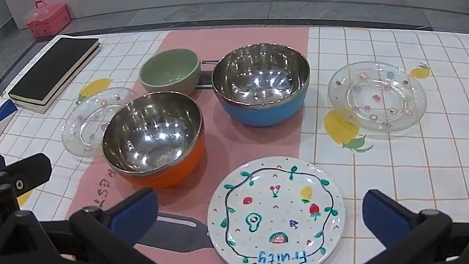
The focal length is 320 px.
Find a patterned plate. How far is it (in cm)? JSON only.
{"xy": [277, 214], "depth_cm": 34.4}
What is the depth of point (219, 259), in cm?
31.6
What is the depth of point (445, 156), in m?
0.38
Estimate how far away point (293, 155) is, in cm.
40.7
